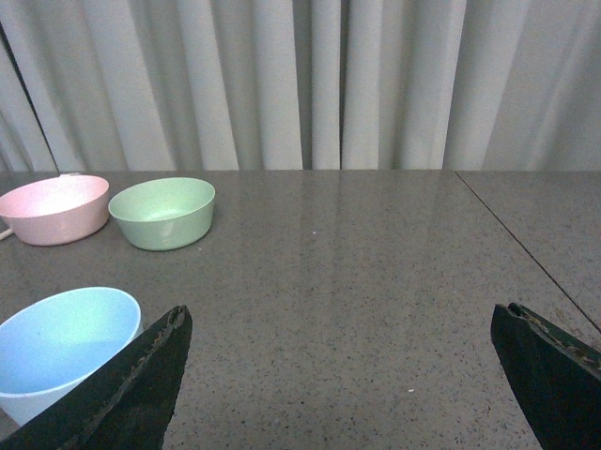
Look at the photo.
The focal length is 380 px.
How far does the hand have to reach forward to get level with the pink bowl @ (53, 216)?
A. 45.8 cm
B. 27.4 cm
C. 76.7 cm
B
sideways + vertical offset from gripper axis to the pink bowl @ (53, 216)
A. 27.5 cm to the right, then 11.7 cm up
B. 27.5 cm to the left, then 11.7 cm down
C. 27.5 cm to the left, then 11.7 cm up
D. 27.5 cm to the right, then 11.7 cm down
B
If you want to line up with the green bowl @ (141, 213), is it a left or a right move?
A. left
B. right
A
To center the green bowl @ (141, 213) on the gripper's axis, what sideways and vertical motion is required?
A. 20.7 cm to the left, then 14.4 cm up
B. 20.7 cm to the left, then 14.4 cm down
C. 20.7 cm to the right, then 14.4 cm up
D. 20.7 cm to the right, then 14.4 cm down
B
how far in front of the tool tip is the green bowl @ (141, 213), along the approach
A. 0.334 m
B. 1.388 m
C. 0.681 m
A
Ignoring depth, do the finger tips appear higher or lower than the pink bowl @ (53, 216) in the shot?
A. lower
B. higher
A
